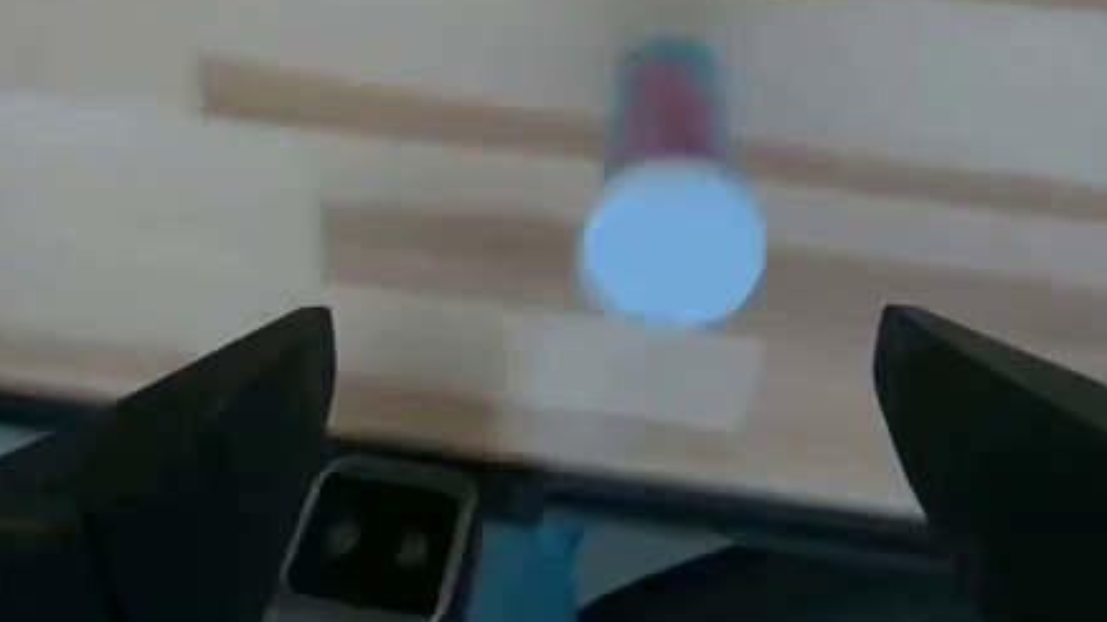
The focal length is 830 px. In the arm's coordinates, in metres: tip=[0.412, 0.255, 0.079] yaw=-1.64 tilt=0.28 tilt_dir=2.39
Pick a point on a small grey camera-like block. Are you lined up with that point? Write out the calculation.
Small grey camera-like block: at (366, 552)
Spot straight below the gripper: (620, 273)
Error right in the image: about -0.058 m
Error up in the image: about -0.107 m
Image right, in the arm's axes = (cos(yaw), sin(yaw)) = (cos(-1.64), sin(-1.64)) = (-0.069, -0.998)
Image up, in the arm's axes = (-sin(yaw), cos(yaw)) = (0.998, -0.069)
Move = error right * image right + error up * image up = -0.058 * (-0.069, -0.998) + (-0.107) * (0.998, -0.069) = (-0.103, 0.065) m
Target = tip + move = (0.412, 0.255) + (-0.103, 0.065) = (0.309, 0.320) m
Distance to move = sqrt((-0.103)^2 + 0.065^2) = 0.122 m
Lined up (within 0.02 m)? 0.122 >= 0.02, so no
